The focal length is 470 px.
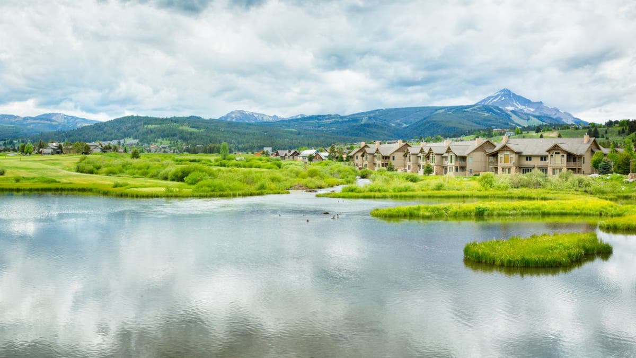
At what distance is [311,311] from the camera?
17.0m

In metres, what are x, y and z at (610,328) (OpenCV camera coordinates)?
(9.75, 4.96, 15.58)

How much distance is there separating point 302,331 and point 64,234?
23.1 meters

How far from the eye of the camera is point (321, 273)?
858 inches

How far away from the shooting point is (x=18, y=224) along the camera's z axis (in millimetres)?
35500

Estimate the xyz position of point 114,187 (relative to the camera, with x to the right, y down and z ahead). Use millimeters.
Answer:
(-27979, 1164, 64250)

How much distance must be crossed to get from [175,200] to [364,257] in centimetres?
3262

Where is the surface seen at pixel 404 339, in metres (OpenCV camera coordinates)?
(2.72, 5.05, 14.76)

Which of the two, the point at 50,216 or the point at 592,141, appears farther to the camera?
the point at 592,141

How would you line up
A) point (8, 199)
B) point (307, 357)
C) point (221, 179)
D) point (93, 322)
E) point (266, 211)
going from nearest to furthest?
point (307, 357), point (93, 322), point (266, 211), point (8, 199), point (221, 179)

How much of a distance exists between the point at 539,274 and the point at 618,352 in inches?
320

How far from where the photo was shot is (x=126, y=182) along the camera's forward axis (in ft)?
228

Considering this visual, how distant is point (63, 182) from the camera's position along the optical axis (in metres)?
69.7

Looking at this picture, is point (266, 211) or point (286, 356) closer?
point (286, 356)

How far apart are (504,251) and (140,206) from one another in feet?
114

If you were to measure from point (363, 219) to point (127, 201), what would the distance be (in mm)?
27599

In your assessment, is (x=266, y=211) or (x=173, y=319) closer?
(x=173, y=319)

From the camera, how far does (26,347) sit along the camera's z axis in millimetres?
14305

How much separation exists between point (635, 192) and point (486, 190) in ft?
51.5

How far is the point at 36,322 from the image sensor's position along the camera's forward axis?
16172 mm

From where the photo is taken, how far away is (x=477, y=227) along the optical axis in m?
33.8

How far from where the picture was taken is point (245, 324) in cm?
1583

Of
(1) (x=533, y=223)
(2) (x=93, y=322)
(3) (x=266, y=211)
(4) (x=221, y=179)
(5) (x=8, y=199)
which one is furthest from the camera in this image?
(4) (x=221, y=179)
